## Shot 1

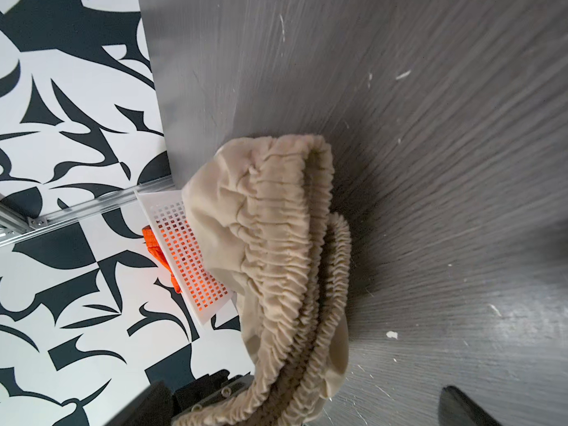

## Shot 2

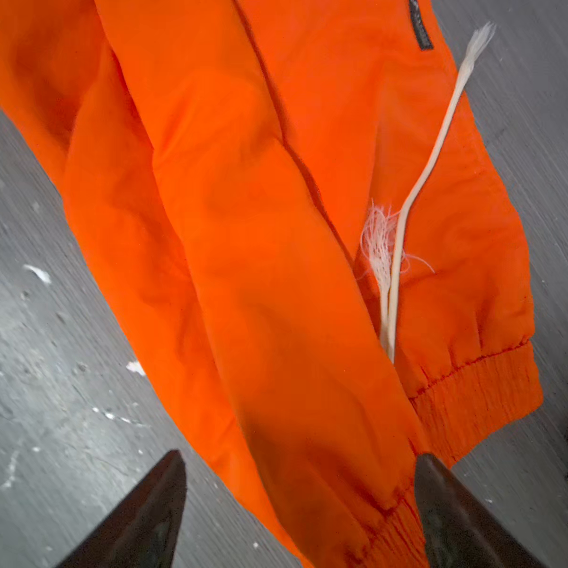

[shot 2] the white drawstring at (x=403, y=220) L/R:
Right
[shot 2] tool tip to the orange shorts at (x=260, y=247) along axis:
10.8 cm
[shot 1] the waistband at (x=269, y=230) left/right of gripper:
Left
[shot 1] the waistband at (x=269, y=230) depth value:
13.2 cm
